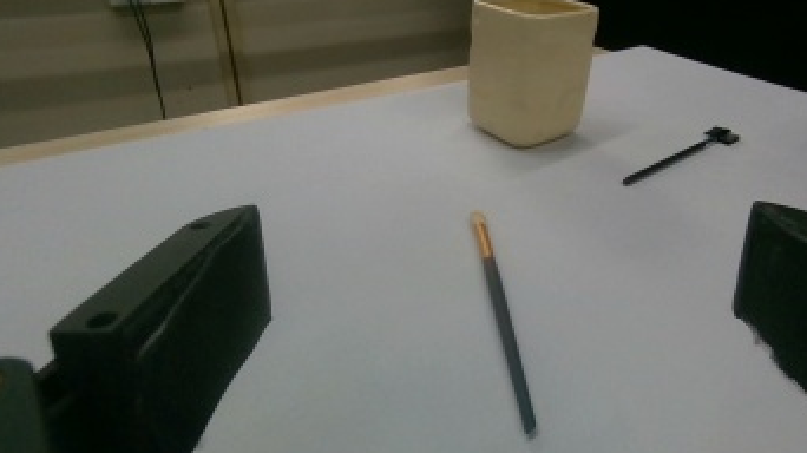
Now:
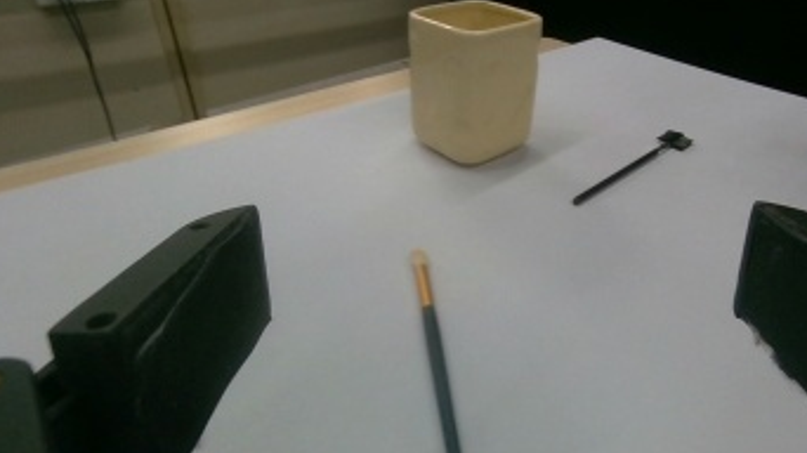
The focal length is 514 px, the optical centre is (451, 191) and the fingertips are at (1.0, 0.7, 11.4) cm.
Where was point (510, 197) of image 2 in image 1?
[562, 175]
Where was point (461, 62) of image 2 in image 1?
[521, 45]
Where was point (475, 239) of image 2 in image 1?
[530, 208]
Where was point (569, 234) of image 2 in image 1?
[621, 211]
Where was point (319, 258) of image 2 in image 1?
[381, 216]
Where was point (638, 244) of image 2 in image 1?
[687, 221]
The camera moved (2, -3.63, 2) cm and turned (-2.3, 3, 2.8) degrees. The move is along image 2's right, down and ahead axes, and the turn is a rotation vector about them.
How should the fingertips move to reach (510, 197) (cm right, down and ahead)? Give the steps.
Same point in image 1: (562, 175)
Lens distortion: small
Corrected for the turn = (562, 175) rotated by (2.3, -3, -2.8) degrees = (533, 150)
Disparity in y = 150 - 197 = -47 px
Pixels from centre = 150 - 191 = -41 px
Depth = (focal length * move down - pixels from centre * move ahead) / disparity = (514 * (-3.63) - (-41) * 2) / (-47) = (-1865.82 - (-82)) / (-47) = -1783.82 / (-47) = 38.0 cm
Right of the camera = (x - centre x) * depth / focal length = (510 - 451) * 38.0 / 514 = 4.4 cm
Down from the camera = (y - centre y) * depth / focal length = (197 - 191) * 38.0 / 514 = 0.4 cm
From the fingertips = (right, down, depth) - fingertips = (4.4, 0.4, 38.0) - (1.0, 0.7, 11.4) = (3.4, -0.3, 26.6) cm
Between the fingers? no
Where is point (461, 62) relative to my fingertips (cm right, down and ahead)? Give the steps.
Same point in image 1: (521, 45)
Lens distortion: small
Corrected for the turn = (521, 45) rotated by (2.3, -3, -2.8) degrees = (487, 21)
Disparity in y = 21 - 62 = -41 px
Pixels from centre = 21 - 191 = -170 px
Depth = (focal length * move down - pixels from centre * move ahead) / disparity = (514 * (-3.63) - (-170) * 2) / (-41) = (-1865.82 - (-340)) / (-41) = -1525.82 / (-41) = 37.2 cm
Right of the camera = (x - centre x) * depth / focal length = (461 - 451) * 37.2 / 514 = 0.7 cm
Down from the camera = (y - centre y) * depth / focal length = (62 - 191) * 37.2 / 514 = -9.3 cm
From the fingertips = (right, down, depth) - fingertips = (0.7, -9.3, 37.2) - (1.0, 0.7, 11.4) = (-0.3, -10.0, 25.8) cm
Between the fingers? no
